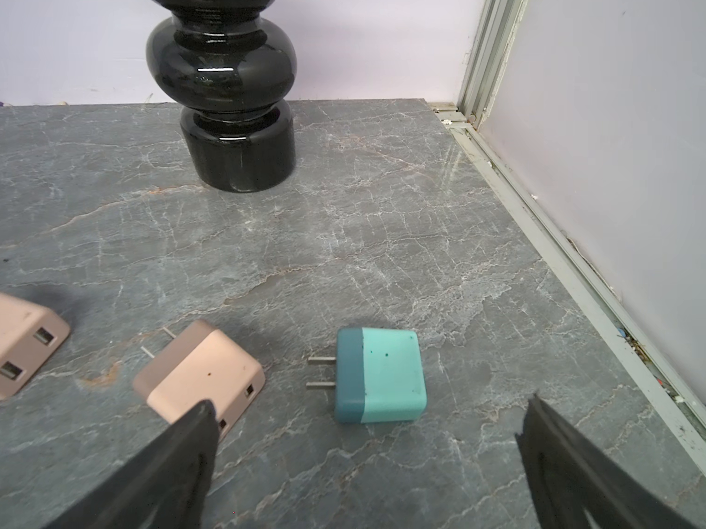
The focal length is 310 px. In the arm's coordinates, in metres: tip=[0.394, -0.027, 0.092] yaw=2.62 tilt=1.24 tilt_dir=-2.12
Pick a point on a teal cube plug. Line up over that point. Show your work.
Teal cube plug: at (379, 374)
Where the gripper would land: (351, 480)
Offset right in the picture ≈ 0.012 m
Offset up in the picture ≈ 0.039 m
Picture right, in the arm's axes = (cos(yaw), sin(yaw)) = (cos(2.62), sin(2.62)) = (-0.867, 0.498)
Picture up, in the arm's axes = (-sin(yaw), cos(yaw)) = (-0.498, -0.867)
Move = offset right × picture right + offset up × picture up = 0.012 × (-0.867, 0.498) + 0.039 × (-0.498, -0.867) = (-0.030, -0.028) m
Goal = tip + move = (0.394, -0.027) + (-0.030, -0.028) = (0.364, -0.055) m
Length of the move = √((-0.030)² + (-0.028)²) = 0.041 m
Lined up before the move (within 0.02 m)? 0.041 ≥ 0.02, so no
